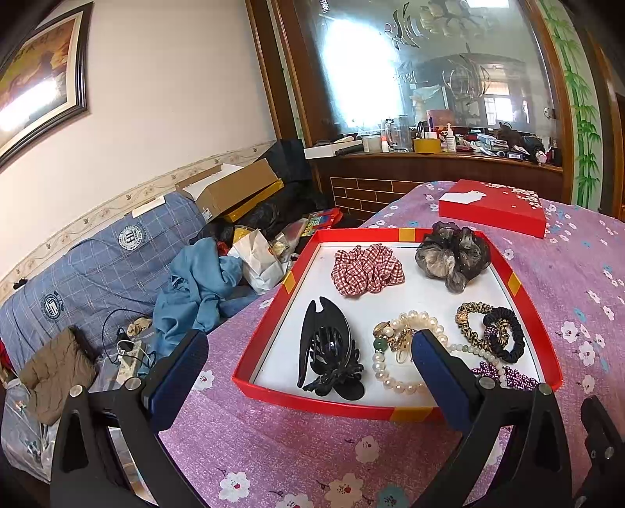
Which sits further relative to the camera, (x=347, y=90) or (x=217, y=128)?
(x=217, y=128)

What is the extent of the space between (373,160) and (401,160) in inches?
5.35

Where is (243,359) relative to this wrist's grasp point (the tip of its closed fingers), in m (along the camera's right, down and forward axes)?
(-0.056, 0.048, 0.055)

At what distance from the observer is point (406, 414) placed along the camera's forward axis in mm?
125

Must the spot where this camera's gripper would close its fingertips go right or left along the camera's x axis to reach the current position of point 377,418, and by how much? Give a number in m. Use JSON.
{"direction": "right", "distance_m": 0.047}

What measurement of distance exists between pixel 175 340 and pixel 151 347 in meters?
0.127

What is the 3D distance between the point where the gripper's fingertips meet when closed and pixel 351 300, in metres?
0.137

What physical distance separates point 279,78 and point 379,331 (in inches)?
61.60

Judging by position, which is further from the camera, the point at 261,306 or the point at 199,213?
the point at 199,213

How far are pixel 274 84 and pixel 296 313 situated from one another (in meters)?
1.490

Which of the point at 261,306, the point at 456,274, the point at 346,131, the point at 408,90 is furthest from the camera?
the point at 346,131

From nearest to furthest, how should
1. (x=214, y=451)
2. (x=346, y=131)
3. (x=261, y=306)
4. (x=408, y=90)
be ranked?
(x=214, y=451)
(x=261, y=306)
(x=408, y=90)
(x=346, y=131)

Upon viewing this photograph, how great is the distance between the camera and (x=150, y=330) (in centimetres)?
79.8

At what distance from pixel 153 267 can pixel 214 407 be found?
3.309ft

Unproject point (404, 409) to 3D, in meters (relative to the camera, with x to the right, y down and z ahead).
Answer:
(0.059, 0.092, 0.121)

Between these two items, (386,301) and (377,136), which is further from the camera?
(377,136)

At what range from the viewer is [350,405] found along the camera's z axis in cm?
13.4

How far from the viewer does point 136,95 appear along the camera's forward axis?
0.850 meters

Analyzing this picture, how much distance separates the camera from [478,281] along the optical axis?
24.0 cm

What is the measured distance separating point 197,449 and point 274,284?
744 mm

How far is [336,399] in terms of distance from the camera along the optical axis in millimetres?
163

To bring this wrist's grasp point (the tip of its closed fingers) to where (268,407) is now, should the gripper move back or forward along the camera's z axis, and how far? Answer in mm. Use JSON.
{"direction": "forward", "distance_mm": 37}

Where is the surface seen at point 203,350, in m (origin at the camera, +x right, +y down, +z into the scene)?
(-0.049, 0.041, 0.097)

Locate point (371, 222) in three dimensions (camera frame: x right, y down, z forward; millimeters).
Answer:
(116, -74, 446)

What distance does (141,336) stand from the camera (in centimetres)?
77.2

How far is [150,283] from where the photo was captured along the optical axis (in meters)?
0.920

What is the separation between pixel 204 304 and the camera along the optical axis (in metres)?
0.760
